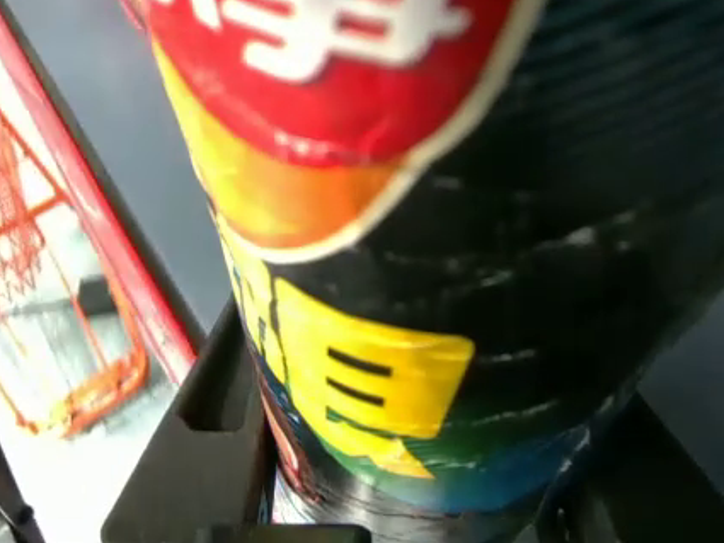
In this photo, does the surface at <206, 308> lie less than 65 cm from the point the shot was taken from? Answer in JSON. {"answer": true}
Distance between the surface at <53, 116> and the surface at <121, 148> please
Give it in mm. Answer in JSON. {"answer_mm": 65}
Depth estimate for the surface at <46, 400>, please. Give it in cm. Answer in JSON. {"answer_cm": 121.9}
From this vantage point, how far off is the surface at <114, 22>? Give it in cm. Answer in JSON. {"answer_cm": 40.5}
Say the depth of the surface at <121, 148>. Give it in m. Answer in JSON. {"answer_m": 0.342}
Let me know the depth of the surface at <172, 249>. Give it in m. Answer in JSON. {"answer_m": 0.301}
